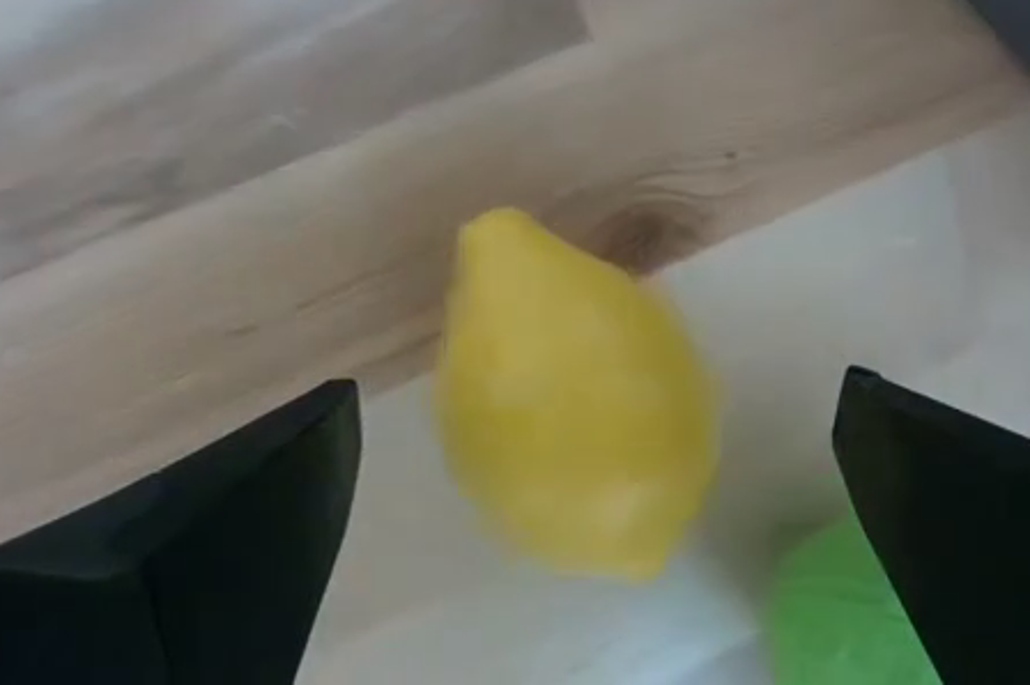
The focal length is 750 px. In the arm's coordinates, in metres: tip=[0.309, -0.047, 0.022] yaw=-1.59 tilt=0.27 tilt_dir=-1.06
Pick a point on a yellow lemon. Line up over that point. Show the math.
Yellow lemon: pixel (573, 421)
Where the gripper would land: (593, 409)
Offset right in the picture ≈ -0.005 m
Offset up in the picture ≈ 0.001 m
Picture right, in the arm's axes = (cos(yaw), sin(yaw)) = (cos(-1.59), sin(-1.59)) = (-0.019, -1.000)
Picture up, in the arm's axes = (-sin(yaw), cos(yaw)) = (1.000, -0.019)
Move = offset right × picture right + offset up × picture up = -0.005 × (-0.019, -1.000) + 0.001 × (1.000, -0.019) = (0.001, 0.005) m
Target = tip + move = (0.309, -0.047) + (0.001, 0.005) = (0.310, -0.042) m
Length of the move = √(0.001² + 0.005²) = 0.005 m
Lined up before the move (within 0.02 m)? 0.005 < 0.02, so yes
